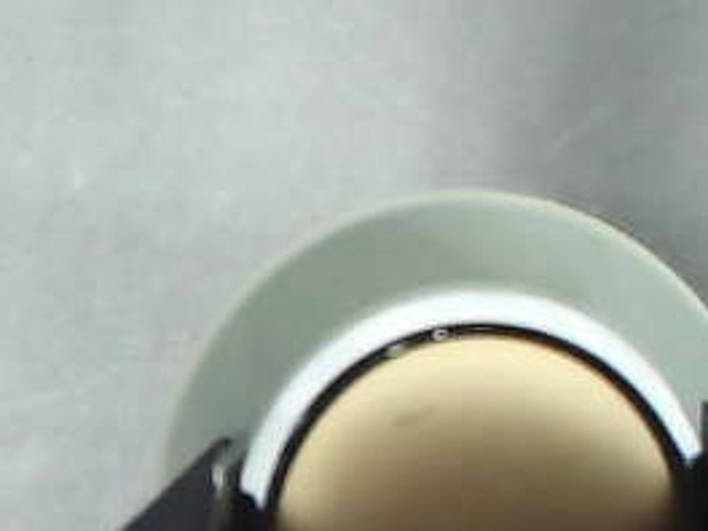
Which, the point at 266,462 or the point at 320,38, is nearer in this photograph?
the point at 266,462

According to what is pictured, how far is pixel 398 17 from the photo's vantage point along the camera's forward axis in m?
0.41

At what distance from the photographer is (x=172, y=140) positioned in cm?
41.6

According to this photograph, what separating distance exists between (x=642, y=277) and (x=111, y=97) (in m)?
0.30

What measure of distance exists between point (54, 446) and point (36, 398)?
1.7 cm

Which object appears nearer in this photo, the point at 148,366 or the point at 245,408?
the point at 245,408

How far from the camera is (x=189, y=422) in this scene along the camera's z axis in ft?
0.43

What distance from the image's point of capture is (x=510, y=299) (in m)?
0.11

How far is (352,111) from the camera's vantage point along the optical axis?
411 millimetres

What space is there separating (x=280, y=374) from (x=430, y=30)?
0.973 feet

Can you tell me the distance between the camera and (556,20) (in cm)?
40.2

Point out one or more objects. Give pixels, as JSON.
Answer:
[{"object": "glass lid", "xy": [411, 38]}]

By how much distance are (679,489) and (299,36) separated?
0.32m

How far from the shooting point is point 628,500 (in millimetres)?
107

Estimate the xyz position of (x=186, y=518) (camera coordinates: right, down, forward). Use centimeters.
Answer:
(-1.4, 2.1, 10.6)

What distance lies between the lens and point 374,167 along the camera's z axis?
0.41 metres

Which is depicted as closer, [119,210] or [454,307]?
[454,307]

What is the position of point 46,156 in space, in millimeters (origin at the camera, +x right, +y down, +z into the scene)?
(-101, -37, 418)
